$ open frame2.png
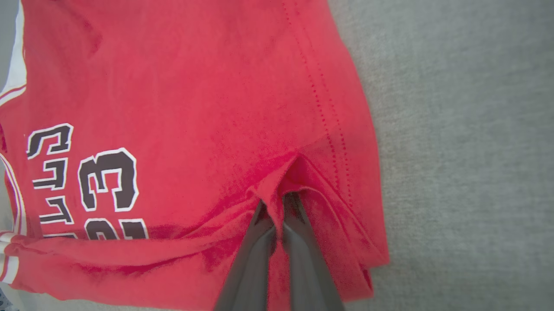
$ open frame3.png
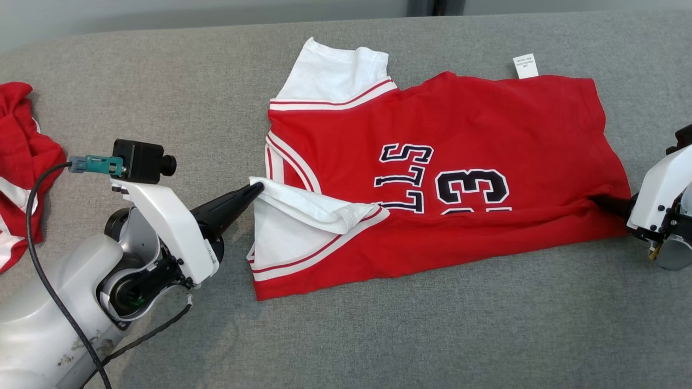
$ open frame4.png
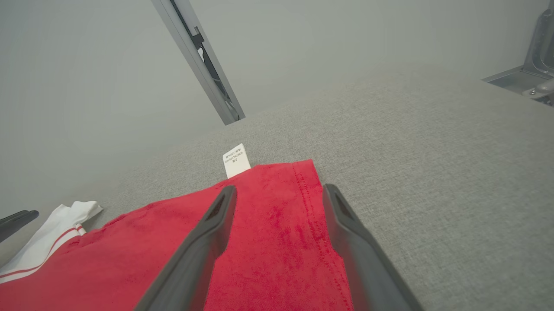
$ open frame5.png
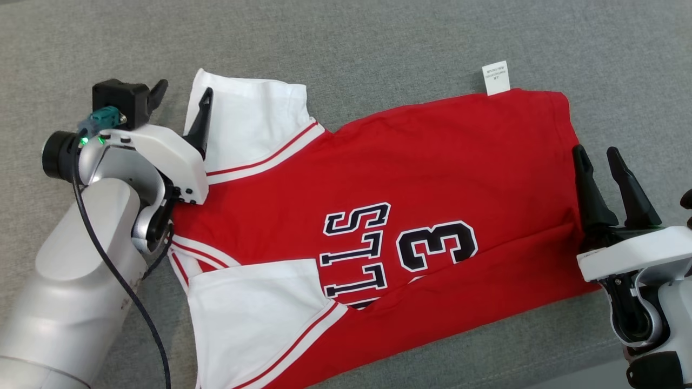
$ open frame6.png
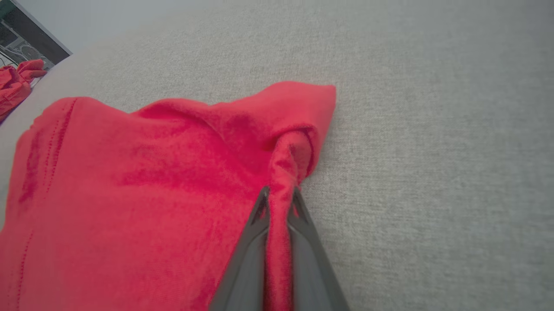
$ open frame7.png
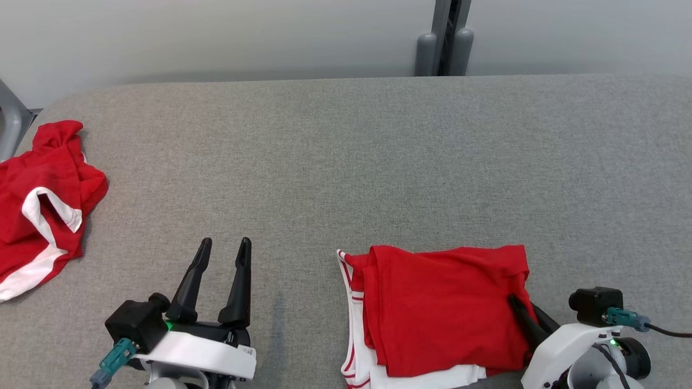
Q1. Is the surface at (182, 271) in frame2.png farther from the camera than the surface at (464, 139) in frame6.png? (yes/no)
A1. Yes

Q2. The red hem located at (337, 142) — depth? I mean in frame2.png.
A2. 8.5 centimeters

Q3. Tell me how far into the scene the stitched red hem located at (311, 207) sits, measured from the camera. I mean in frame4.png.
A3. 15.8 centimeters

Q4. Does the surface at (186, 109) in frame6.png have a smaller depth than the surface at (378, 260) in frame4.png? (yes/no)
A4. No

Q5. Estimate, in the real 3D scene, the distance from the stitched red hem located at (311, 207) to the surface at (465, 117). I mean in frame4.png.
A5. 17.1 centimeters

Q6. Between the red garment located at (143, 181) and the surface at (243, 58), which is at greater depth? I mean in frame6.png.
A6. The surface at (243, 58)

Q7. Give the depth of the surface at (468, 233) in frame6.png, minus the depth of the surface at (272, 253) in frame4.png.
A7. -6.7 centimeters

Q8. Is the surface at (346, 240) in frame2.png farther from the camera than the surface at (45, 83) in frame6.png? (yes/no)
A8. No

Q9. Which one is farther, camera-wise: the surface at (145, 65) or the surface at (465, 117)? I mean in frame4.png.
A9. The surface at (145, 65)

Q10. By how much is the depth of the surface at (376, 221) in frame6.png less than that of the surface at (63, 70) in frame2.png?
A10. 6.2 centimeters

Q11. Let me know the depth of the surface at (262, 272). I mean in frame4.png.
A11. 13.6 centimeters

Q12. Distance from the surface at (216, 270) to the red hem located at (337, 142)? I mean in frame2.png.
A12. 8.7 centimeters

